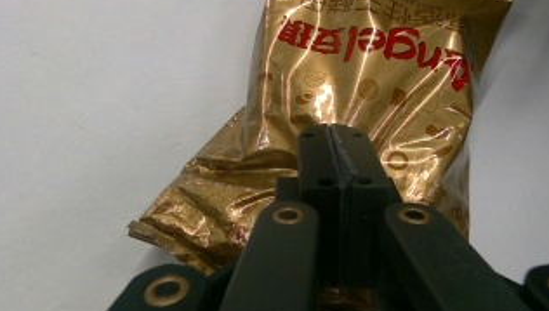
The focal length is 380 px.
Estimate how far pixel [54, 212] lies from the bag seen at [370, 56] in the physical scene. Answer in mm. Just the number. 112
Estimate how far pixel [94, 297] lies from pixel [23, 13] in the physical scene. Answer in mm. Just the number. 145
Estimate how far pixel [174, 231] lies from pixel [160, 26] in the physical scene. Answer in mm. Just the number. 117
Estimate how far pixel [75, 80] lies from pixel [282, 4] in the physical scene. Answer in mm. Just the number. 91
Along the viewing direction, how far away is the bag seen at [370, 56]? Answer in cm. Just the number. 11.9
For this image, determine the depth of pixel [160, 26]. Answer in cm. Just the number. 17.9
